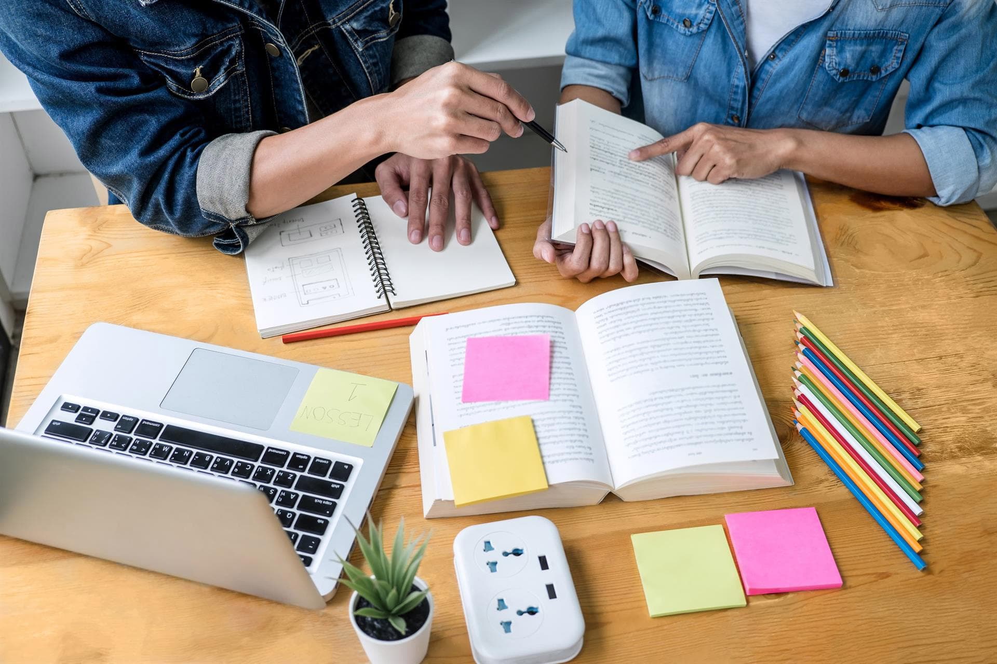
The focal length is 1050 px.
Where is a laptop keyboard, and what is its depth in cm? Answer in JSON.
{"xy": [223, 458], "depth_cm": 88.5}
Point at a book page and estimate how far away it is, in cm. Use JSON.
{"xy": [671, 381], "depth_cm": 92.4}
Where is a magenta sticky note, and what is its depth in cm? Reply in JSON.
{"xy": [782, 551], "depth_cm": 86.2}
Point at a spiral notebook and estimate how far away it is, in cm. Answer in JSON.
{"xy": [361, 264], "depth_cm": 105.7}
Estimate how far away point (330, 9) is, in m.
1.160
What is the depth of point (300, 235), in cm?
108.6
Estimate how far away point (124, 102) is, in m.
0.988
